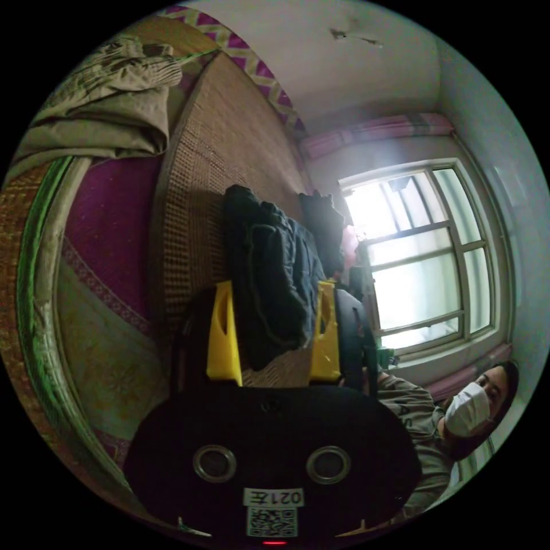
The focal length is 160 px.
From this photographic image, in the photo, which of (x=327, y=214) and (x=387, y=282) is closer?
(x=327, y=214)

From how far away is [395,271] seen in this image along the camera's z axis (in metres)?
1.47

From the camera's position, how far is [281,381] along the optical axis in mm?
291

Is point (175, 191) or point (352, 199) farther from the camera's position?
point (352, 199)

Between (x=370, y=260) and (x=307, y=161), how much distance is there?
1.38 m

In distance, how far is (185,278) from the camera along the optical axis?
0.16 metres

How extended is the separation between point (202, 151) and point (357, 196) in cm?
193.3

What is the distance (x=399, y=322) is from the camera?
4.765 ft

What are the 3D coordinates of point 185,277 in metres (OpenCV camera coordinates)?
(-0.105, -0.003, 0.163)

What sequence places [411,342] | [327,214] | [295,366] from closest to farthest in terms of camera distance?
[295,366] → [327,214] → [411,342]

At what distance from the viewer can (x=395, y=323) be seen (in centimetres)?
147.4

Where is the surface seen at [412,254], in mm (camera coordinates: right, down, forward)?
(1417, -271, 1359)

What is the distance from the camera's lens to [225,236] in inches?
9.20

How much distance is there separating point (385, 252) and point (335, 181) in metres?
0.96

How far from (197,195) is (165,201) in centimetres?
5.8

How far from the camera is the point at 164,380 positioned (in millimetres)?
116

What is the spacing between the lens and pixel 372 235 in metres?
1.63

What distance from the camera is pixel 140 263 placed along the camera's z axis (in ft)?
0.39

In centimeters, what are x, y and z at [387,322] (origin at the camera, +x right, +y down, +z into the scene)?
(119.7, 46.5, 152.0)

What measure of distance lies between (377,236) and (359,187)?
0.61 m

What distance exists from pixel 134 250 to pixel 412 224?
2.15 meters

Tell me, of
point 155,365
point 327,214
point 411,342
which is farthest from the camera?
point 411,342

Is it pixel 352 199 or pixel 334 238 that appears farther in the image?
pixel 352 199
